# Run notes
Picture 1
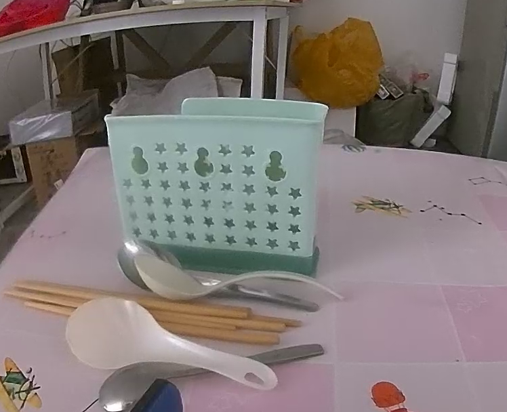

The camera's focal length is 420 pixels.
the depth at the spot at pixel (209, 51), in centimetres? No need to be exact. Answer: 197 cm
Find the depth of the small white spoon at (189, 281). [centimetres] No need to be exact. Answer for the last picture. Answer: 34 cm
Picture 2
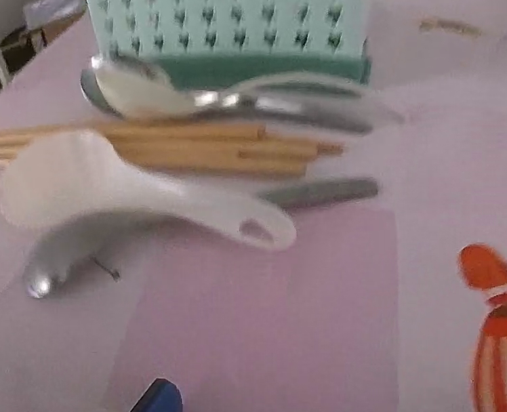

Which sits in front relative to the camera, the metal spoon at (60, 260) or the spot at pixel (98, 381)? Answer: The spot at pixel (98, 381)
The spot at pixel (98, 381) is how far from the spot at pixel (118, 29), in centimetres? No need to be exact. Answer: 21 cm
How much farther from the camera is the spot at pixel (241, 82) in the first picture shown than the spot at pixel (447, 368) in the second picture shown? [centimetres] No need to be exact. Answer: 158 cm
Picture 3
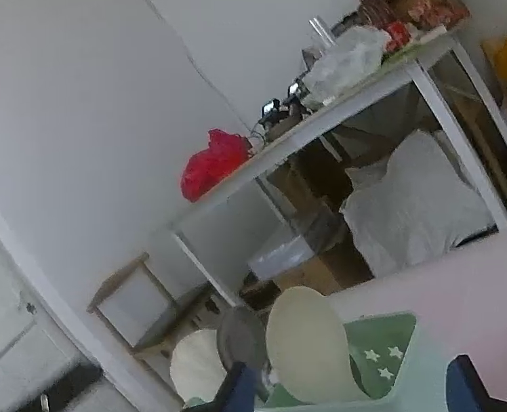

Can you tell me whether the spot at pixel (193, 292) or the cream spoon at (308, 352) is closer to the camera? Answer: The cream spoon at (308, 352)
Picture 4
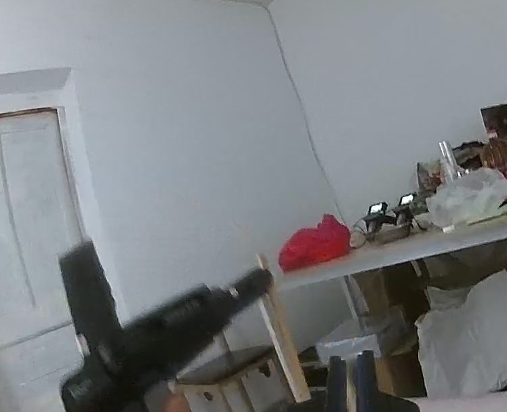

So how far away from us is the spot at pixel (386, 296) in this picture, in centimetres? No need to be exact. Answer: 205 cm
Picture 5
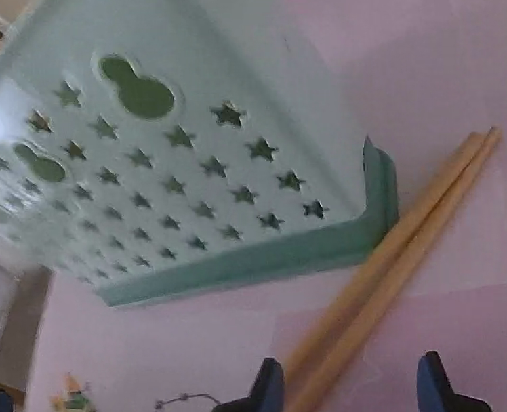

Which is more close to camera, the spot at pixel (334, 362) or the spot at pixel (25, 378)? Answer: The spot at pixel (334, 362)
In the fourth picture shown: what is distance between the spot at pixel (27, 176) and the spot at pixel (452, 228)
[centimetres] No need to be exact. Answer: 206 cm
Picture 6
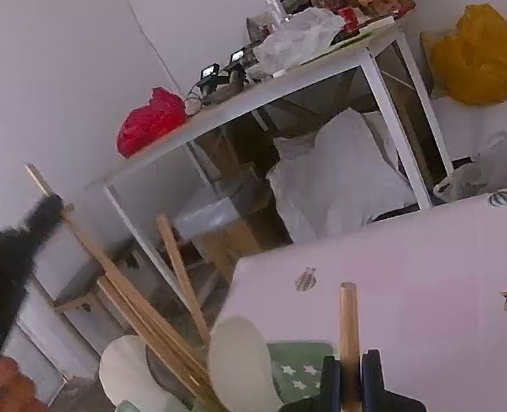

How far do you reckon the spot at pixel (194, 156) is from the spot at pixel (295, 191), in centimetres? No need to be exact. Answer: 65 cm
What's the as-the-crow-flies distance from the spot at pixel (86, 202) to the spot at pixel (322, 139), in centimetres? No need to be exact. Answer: 127 cm
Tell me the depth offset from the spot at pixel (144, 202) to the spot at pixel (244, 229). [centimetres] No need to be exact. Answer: -78 cm
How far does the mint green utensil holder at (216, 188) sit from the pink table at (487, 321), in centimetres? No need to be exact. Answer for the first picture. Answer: 25 cm
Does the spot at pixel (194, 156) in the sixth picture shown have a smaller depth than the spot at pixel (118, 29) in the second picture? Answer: Nope
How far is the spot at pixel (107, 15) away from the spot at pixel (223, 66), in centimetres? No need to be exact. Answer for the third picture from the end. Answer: 88 cm
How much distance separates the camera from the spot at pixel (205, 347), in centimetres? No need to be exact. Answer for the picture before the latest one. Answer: 18 cm
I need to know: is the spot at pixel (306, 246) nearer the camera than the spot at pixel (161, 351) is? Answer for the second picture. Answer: Nope
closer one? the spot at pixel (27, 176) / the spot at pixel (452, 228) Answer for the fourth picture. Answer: The spot at pixel (452, 228)
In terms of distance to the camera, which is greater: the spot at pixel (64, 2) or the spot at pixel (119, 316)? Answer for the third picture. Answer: The spot at pixel (64, 2)
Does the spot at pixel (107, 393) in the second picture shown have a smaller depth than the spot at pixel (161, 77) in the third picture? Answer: Yep
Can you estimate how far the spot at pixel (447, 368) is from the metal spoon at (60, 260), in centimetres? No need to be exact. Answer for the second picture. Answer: 17 cm
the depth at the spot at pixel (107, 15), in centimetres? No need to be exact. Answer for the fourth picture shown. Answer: 235 cm
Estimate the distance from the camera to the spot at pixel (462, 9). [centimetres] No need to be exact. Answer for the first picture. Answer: 192 cm
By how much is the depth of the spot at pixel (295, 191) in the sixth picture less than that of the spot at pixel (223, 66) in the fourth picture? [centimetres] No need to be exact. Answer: 112 cm
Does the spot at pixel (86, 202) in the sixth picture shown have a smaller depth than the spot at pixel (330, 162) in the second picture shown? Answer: Nope
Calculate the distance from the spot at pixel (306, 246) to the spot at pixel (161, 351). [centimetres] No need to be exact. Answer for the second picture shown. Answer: 7 cm
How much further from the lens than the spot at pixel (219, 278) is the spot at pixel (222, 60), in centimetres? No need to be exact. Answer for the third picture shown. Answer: 102 cm
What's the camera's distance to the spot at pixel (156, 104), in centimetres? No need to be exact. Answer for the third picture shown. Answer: 250 cm
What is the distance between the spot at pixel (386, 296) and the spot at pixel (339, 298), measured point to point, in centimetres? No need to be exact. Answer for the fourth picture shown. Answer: 61 cm
